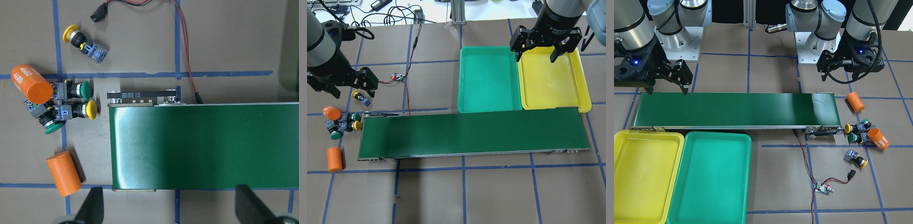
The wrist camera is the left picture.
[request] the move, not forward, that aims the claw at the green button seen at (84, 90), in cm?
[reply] left: 14.1 cm, up: 7.1 cm
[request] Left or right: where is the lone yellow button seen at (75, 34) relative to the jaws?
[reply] left
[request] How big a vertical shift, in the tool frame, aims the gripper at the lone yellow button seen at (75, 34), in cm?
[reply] up: 17.4 cm
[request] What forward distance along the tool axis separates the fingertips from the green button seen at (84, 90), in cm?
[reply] 26.4 cm
